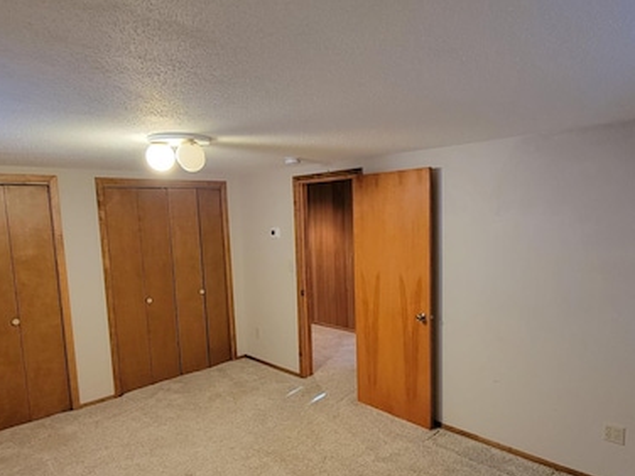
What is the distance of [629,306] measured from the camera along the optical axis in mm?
2235

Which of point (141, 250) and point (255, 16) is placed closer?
point (255, 16)

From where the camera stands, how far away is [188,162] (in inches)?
94.8

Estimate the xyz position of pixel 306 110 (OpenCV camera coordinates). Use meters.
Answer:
(-0.04, -0.53, 1.87)

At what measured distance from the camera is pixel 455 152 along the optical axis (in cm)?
296

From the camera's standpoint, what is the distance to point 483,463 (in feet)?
8.76

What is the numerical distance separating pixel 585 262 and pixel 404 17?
2.00 meters

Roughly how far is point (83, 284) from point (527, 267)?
3572 mm

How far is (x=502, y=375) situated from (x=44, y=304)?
11.8ft

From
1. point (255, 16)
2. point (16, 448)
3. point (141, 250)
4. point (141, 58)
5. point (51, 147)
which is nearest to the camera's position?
point (255, 16)

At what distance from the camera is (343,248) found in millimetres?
6036

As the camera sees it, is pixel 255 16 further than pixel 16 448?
No

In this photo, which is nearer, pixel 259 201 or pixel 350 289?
pixel 259 201

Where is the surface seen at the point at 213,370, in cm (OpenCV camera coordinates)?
(-107, 139, 466)

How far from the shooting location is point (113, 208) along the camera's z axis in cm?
412

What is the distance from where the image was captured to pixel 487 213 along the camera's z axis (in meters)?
2.82

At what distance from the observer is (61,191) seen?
152 inches

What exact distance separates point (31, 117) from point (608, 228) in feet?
9.26

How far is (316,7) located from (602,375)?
2470mm

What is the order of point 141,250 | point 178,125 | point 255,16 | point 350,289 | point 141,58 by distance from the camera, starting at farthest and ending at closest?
1. point 350,289
2. point 141,250
3. point 178,125
4. point 141,58
5. point 255,16

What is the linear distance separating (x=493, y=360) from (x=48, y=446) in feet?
10.5

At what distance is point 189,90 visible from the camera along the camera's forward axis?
1566 millimetres

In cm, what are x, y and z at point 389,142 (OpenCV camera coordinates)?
(46, -60, 278)
